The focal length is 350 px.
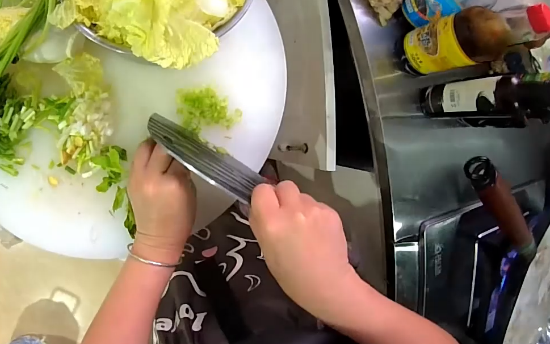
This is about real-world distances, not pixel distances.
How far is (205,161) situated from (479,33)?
1.133 ft

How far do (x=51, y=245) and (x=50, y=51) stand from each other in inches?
8.70

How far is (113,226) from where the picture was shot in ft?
1.17

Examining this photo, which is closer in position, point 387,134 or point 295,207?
point 295,207

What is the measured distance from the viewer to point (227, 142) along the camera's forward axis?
38.3 cm

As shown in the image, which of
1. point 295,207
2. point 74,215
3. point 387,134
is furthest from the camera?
point 387,134

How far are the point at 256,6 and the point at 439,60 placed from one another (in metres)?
0.24

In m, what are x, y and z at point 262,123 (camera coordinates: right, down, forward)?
(-0.013, -0.055, 0.397)

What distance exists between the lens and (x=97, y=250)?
1.166 feet

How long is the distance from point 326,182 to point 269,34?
429mm

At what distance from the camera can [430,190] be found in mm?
500

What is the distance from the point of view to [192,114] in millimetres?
373

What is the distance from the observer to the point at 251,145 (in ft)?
1.29

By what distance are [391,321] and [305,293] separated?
0.286 feet

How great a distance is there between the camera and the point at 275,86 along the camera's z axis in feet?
1.30

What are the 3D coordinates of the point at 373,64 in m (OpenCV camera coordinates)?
(0.143, -0.154, 0.467)

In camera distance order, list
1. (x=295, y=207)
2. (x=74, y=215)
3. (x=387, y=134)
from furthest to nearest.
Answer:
(x=387, y=134) > (x=74, y=215) > (x=295, y=207)

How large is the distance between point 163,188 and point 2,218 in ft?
0.71

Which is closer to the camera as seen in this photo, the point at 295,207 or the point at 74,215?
the point at 295,207

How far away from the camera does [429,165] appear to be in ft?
1.63

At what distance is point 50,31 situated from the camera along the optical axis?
0.871 ft

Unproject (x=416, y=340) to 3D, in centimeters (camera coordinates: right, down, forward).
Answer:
(13.9, 14.5, 27.7)
